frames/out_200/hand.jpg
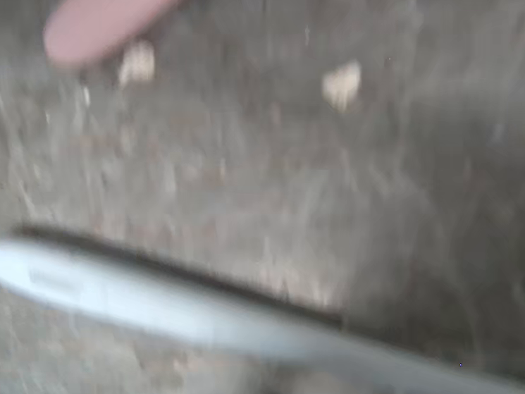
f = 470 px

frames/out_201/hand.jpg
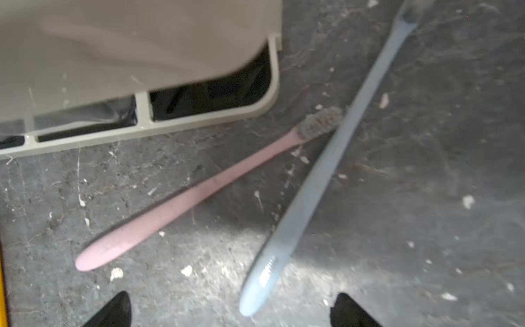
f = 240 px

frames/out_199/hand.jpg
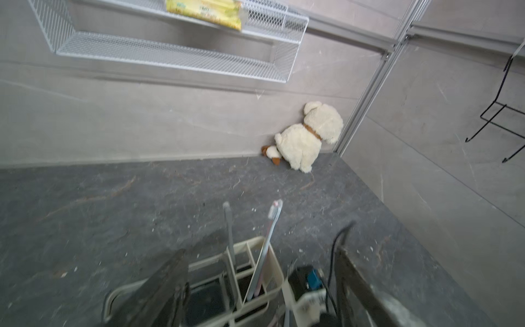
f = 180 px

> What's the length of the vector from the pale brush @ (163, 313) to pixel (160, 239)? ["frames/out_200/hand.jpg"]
0.017 metres
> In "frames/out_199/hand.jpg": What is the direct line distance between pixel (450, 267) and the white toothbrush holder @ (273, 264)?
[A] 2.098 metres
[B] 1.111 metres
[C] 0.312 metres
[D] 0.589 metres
D
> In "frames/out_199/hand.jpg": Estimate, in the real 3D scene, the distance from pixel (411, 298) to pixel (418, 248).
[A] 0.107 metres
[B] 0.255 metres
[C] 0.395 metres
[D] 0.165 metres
D
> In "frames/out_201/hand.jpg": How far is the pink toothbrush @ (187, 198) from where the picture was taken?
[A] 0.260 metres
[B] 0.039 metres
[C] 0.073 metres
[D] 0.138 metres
D
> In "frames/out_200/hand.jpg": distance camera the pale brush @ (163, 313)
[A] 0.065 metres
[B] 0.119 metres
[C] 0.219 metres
B
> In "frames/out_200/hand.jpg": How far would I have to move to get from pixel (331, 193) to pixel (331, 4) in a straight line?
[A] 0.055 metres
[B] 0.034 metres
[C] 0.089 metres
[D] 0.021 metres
B
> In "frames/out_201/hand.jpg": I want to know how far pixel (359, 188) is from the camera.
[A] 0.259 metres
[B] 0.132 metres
B
